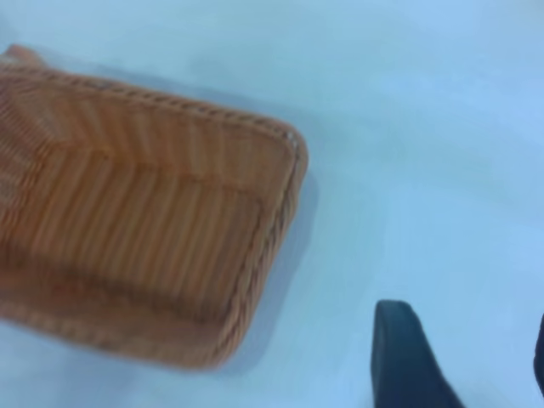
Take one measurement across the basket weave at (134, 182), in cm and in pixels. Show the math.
Real span ≈ 20.2 cm
Endpoints: (88, 345), (160, 93)
Span in the image = √((160 − 88)² + (345 − 93)²) = 262 px
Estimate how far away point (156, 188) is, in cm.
48.1
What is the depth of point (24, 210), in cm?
48.8
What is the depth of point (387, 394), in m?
0.09
